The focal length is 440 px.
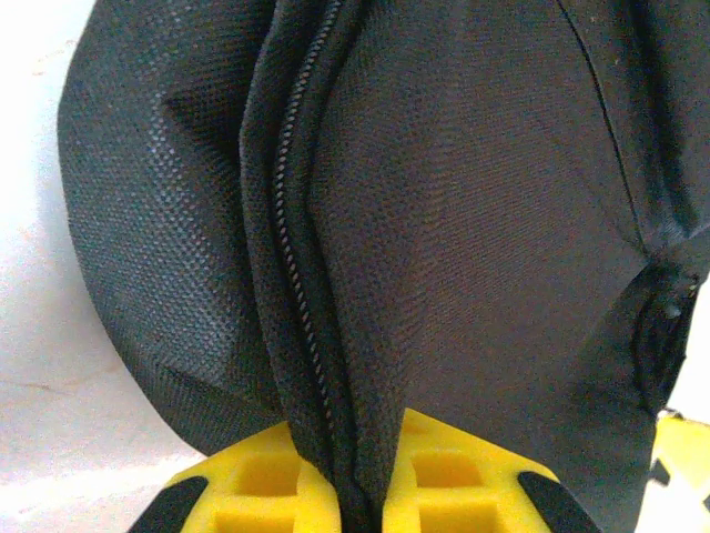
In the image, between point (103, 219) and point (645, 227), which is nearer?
point (103, 219)

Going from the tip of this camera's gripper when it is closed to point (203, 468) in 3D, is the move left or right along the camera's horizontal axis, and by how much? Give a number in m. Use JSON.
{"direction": "left", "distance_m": 0.025}

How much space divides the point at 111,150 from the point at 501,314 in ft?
0.493

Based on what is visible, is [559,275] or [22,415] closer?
[22,415]

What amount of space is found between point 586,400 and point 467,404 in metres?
0.128

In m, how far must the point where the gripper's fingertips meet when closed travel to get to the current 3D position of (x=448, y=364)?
0.073

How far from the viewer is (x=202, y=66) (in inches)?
2.76

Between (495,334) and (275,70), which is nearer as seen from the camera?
(275,70)

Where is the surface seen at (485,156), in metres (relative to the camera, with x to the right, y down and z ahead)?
(0.045, -0.038, 0.150)

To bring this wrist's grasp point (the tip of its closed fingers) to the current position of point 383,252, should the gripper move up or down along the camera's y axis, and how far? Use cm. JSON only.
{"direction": "up", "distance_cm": 3.7}

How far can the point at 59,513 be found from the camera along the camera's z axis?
101 mm

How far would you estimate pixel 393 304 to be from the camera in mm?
68

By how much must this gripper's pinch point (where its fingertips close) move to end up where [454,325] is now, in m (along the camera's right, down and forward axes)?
(0.033, -0.014, 0.061)

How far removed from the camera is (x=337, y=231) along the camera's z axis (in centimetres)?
6.8

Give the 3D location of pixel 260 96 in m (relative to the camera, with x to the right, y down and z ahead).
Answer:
(-0.015, -0.027, 0.069)

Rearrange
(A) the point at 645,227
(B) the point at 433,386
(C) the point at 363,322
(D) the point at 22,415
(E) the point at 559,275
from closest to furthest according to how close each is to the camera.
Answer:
1. (C) the point at 363,322
2. (D) the point at 22,415
3. (B) the point at 433,386
4. (E) the point at 559,275
5. (A) the point at 645,227

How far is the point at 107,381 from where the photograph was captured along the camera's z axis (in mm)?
102

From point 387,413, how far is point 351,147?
0.139 ft

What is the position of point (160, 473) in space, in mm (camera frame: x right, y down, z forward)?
(-53, 56, 117)

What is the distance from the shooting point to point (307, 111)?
70mm

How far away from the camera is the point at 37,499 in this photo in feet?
0.318

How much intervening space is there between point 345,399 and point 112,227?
51mm

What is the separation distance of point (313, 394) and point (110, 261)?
0.046m

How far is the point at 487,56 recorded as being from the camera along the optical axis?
0.461 feet

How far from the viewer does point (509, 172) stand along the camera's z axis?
16.2 centimetres

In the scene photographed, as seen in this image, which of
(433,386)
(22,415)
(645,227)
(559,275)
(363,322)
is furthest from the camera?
(645,227)

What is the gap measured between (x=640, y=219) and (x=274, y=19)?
26.6 cm
